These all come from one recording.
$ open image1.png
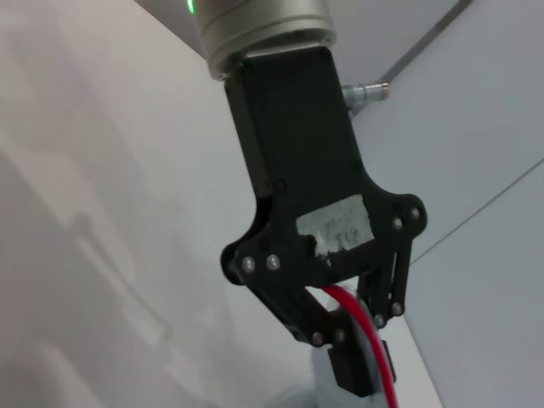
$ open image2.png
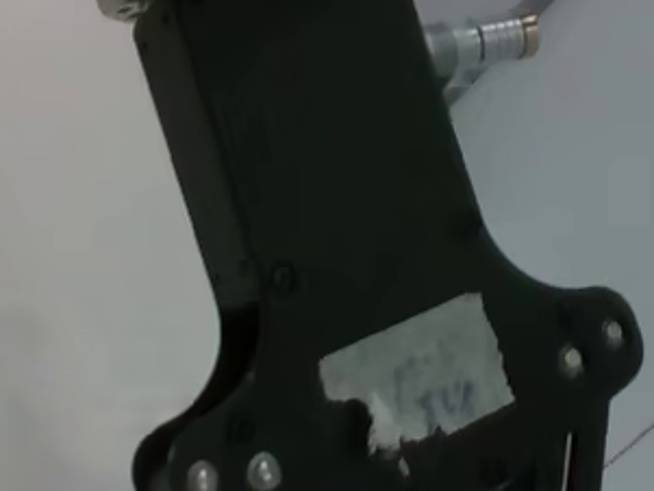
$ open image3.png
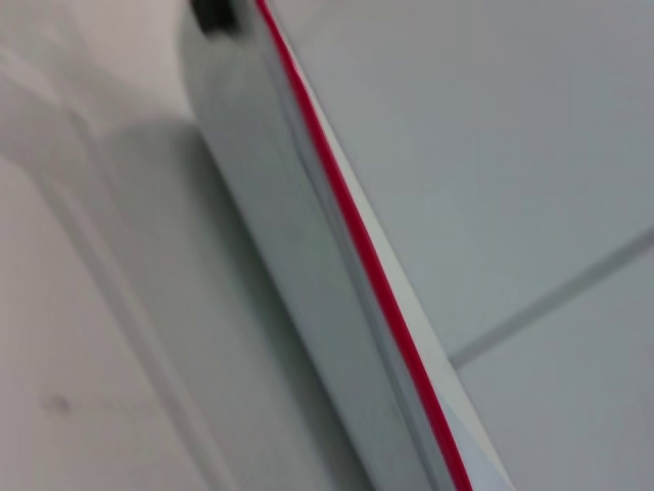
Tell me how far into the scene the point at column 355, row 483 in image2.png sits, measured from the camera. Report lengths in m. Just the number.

0.204

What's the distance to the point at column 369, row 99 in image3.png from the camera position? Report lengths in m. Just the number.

0.666

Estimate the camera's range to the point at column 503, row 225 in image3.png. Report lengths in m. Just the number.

0.539

